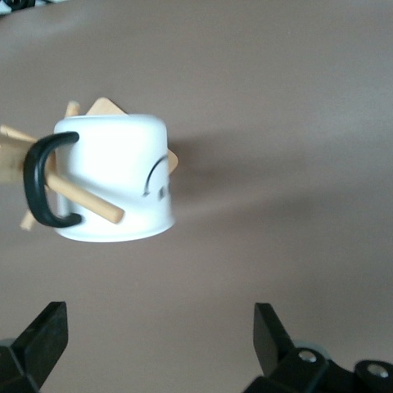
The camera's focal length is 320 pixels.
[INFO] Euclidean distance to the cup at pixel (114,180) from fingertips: 99mm.
